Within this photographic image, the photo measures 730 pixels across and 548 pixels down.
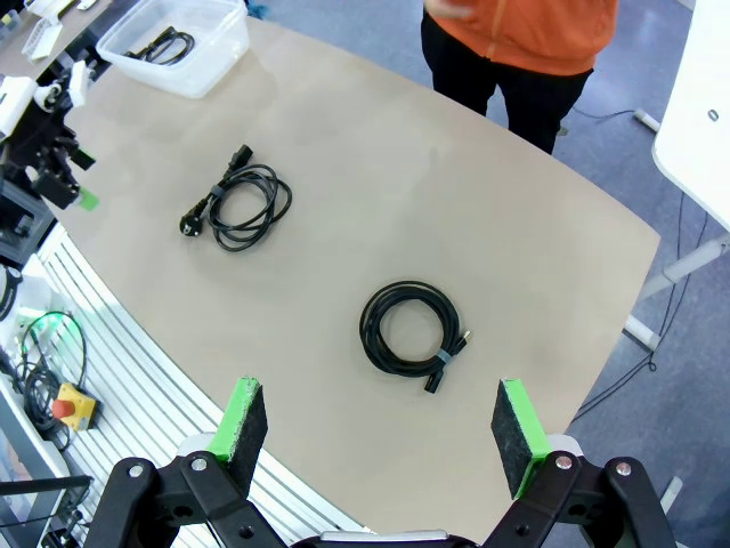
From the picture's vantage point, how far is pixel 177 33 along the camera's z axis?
2.426ft

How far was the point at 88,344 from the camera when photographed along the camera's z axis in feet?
2.466

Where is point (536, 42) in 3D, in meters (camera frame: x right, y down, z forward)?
(0.291, -0.411, 0.586)

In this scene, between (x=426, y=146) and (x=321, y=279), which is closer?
(x=321, y=279)

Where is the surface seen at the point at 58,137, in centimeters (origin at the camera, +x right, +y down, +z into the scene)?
(-38.4, -18.1, 39.1)

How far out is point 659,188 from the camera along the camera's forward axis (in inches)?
57.69

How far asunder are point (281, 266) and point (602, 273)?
469 mm

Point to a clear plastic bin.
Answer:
(217, 34)

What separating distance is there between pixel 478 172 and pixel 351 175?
193 mm

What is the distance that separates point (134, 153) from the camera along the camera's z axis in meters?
0.687

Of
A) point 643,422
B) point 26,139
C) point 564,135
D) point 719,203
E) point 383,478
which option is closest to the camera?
point 26,139

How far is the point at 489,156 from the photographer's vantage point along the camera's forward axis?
602mm

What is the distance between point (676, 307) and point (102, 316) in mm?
1893

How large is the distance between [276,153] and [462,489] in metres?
0.571

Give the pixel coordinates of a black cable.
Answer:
(165, 49)

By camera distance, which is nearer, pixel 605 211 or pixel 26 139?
pixel 26 139

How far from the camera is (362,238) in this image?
0.587 meters

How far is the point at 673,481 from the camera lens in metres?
1.120

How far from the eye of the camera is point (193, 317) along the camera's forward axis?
1.907 ft
